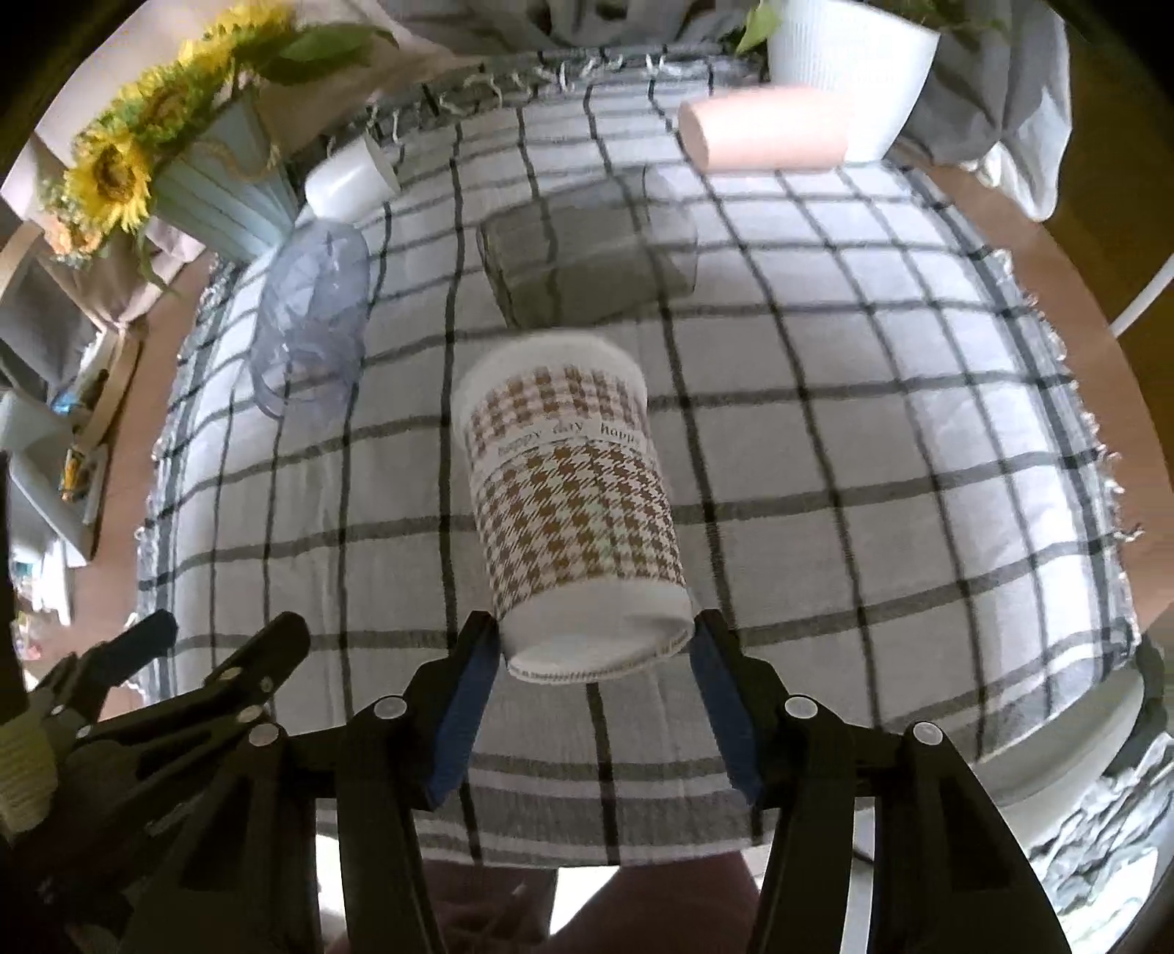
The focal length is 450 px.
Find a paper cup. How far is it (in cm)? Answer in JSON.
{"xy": [572, 514], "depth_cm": 10.9}
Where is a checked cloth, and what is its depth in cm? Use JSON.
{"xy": [874, 435], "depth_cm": 18.6}
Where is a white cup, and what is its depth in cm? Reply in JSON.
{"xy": [348, 183], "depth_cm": 24.4}
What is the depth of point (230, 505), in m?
0.223
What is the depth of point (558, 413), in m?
0.119
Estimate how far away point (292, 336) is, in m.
0.174
